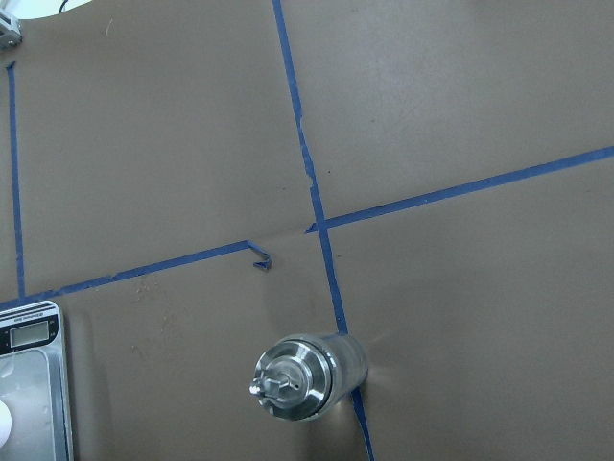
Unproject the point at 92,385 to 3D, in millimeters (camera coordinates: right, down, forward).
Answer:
(-247, 179, 508)

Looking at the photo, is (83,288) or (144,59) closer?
(83,288)

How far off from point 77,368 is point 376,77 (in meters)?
0.482

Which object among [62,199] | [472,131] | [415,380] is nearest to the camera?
[415,380]

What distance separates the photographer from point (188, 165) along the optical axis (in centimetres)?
53.7

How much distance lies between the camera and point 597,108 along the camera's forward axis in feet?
1.446

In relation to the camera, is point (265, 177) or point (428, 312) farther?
point (265, 177)

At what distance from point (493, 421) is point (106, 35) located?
660 millimetres

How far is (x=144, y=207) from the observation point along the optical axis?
0.540 metres

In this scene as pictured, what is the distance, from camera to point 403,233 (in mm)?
461

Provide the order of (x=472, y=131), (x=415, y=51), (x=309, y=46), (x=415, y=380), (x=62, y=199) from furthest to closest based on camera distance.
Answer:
(x=62, y=199) → (x=309, y=46) → (x=415, y=51) → (x=472, y=131) → (x=415, y=380)

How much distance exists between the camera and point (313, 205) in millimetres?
490

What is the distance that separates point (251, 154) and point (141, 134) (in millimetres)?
154

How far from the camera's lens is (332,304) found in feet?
1.521

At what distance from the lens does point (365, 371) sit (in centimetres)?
43.7

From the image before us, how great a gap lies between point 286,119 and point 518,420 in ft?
1.278

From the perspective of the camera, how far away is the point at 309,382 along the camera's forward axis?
296mm

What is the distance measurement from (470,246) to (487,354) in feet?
0.344

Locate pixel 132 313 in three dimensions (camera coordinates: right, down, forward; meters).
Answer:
(-0.203, 0.098, 0.515)

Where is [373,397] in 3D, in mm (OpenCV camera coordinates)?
(65, 165, 437)

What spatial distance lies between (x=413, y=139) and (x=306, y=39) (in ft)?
0.599

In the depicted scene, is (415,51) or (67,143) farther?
(67,143)

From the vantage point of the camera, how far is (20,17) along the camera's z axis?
2.099 ft
